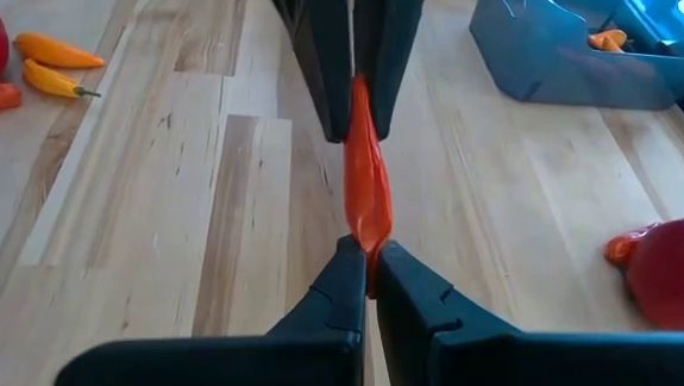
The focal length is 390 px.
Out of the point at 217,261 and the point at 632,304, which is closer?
the point at 217,261

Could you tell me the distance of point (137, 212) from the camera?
0.212 m

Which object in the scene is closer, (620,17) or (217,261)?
(217,261)

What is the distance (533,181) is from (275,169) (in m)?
0.183

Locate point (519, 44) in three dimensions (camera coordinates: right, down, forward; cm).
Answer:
(14.0, -11.7, 30.4)

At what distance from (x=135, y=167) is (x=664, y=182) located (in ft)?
1.254

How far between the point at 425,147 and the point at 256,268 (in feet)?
0.484

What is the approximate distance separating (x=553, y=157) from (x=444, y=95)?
9.6 cm

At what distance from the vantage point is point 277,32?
325mm

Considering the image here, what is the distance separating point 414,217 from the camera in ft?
0.795

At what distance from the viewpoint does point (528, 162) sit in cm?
28.8

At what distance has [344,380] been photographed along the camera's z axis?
0.035 metres

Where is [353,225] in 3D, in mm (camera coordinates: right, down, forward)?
(3, 9, 101)

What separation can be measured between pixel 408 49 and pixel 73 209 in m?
0.199

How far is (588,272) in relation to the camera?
0.241 m

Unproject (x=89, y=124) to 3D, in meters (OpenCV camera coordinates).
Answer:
(-0.159, -0.043, 0.240)

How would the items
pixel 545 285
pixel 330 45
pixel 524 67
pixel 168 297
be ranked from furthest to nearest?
1. pixel 524 67
2. pixel 545 285
3. pixel 168 297
4. pixel 330 45

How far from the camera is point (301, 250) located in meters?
0.216

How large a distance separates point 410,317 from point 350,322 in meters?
0.013

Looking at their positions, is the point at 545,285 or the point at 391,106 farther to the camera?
the point at 545,285

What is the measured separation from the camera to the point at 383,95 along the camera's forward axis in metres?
0.105

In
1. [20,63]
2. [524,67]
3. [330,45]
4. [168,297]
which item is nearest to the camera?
[330,45]

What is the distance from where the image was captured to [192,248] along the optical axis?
0.676ft
